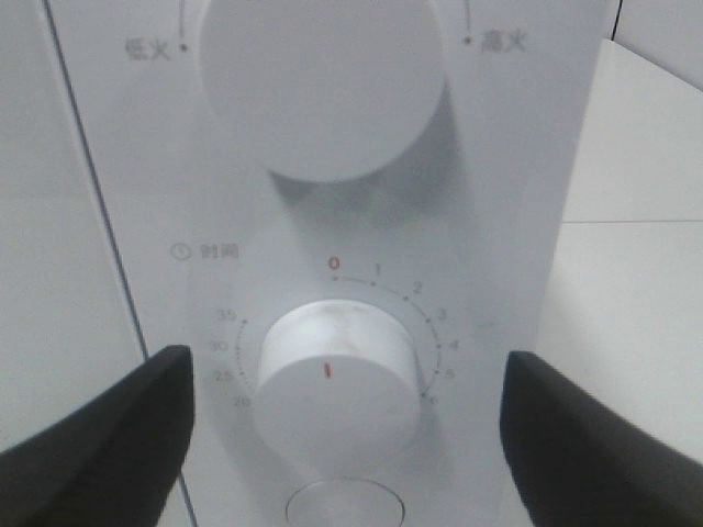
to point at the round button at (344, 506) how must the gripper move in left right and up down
0.1 inches to the left, 2.3 inches down
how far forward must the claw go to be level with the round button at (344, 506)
0.9 inches
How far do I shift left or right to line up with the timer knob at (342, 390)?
0.1 inches to the left
